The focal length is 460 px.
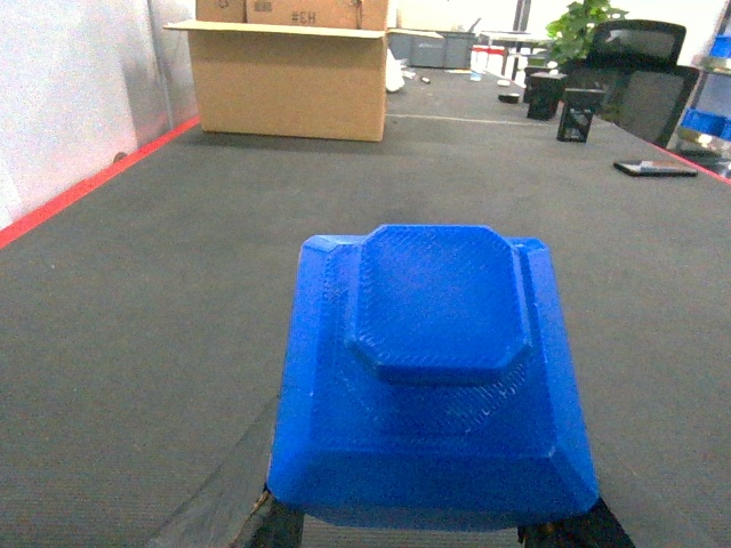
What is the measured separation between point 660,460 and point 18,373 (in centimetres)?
54.3

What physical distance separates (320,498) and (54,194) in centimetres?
90.9

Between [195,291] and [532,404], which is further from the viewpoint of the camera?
[195,291]

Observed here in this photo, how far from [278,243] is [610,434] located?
0.467m

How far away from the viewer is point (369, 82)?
3.573ft

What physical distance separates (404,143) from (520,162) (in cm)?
29.0

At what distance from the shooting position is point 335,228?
706 mm

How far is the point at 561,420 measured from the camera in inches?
2.57

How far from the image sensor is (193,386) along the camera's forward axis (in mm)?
405

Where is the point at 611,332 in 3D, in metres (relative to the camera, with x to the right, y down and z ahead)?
(0.255, 0.051, 0.499)

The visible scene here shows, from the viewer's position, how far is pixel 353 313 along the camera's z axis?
0.064m

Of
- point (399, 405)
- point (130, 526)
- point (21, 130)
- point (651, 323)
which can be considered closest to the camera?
point (399, 405)

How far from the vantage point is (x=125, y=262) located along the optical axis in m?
0.588

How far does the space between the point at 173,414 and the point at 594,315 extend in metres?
0.448

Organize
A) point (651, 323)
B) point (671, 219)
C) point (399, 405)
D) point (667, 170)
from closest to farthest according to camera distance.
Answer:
point (399, 405) < point (651, 323) < point (671, 219) < point (667, 170)

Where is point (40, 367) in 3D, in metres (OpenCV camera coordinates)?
(-0.303, 0.074, 0.416)

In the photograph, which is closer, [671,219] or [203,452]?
[203,452]

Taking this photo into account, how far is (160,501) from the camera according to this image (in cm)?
31.4

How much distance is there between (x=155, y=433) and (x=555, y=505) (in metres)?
0.365

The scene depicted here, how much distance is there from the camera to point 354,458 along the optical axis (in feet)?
0.207

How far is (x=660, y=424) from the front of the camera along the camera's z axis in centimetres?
39.0

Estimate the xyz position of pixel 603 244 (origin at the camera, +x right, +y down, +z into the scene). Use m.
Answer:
(0.347, -0.063, 0.703)
